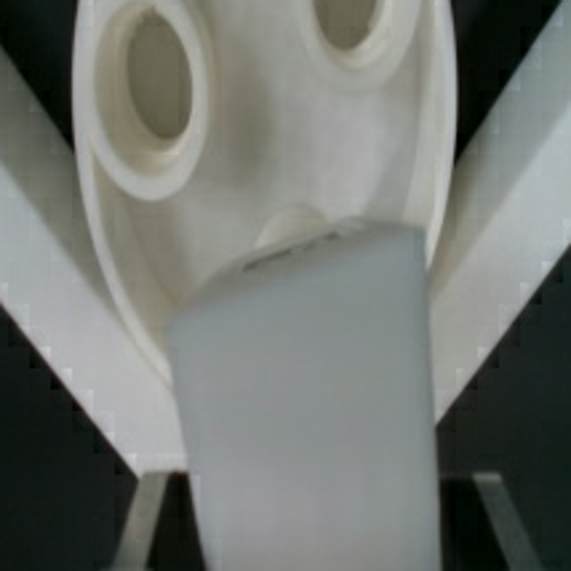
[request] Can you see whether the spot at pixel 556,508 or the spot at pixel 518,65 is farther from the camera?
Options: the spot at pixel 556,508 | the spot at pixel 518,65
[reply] the spot at pixel 556,508
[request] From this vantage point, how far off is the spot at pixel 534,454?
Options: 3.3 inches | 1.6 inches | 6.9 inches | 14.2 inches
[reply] 6.9 inches
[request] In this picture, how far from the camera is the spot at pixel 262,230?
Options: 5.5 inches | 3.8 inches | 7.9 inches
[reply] 5.5 inches
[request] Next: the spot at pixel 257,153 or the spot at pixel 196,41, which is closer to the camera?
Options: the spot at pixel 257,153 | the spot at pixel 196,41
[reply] the spot at pixel 196,41
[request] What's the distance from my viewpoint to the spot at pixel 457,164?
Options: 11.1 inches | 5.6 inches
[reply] 5.6 inches
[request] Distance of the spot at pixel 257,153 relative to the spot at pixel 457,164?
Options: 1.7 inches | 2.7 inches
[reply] 2.7 inches
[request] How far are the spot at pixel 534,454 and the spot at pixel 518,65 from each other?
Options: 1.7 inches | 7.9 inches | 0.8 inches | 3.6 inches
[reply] 3.6 inches
